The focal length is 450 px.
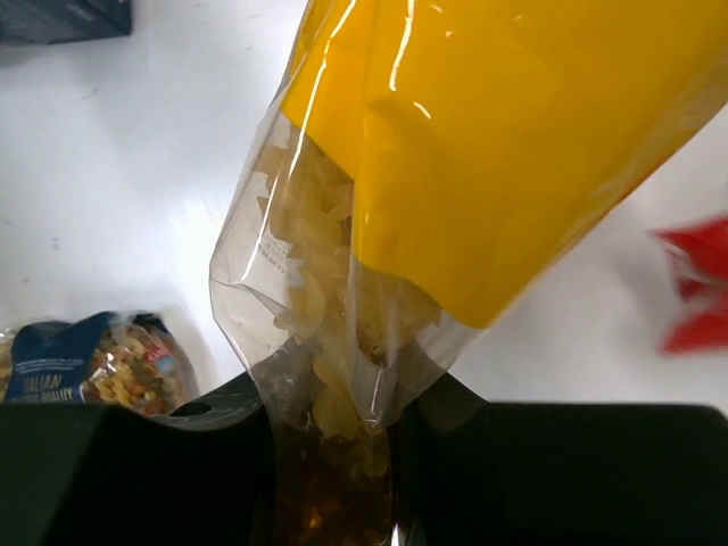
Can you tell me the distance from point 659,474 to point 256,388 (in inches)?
2.78

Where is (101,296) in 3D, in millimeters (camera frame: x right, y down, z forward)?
(-211, 21, 344)

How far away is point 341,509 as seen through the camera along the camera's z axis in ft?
0.263

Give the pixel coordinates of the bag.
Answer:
(455, 171)

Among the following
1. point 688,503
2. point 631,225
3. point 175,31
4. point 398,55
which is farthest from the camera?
point 175,31

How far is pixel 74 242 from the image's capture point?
345 mm

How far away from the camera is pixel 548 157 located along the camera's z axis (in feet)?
0.209

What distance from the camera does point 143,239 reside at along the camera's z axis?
33.7 cm

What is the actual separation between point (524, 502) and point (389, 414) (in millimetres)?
52

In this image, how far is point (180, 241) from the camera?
33.3 centimetres

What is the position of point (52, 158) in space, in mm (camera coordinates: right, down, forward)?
(-251, -87, 344)

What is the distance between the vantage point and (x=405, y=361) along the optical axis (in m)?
0.081

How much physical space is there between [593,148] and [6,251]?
437mm

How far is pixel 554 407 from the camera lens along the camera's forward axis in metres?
0.034

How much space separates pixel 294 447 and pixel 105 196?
13.04 inches

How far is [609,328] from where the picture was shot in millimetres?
294

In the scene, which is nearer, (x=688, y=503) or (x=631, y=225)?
(x=688, y=503)

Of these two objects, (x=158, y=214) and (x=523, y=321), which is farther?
(x=158, y=214)
